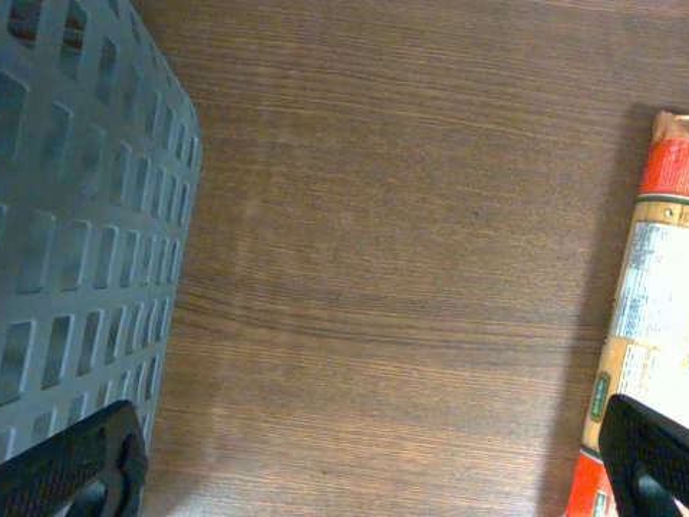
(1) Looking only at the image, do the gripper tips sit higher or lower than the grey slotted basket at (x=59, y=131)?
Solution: In the image, the gripper tips appear lower than the grey slotted basket at (x=59, y=131).
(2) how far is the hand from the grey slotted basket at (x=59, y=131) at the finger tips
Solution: Looks like 0.166 meters.
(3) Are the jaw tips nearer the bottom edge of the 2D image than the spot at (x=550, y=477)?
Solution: No.
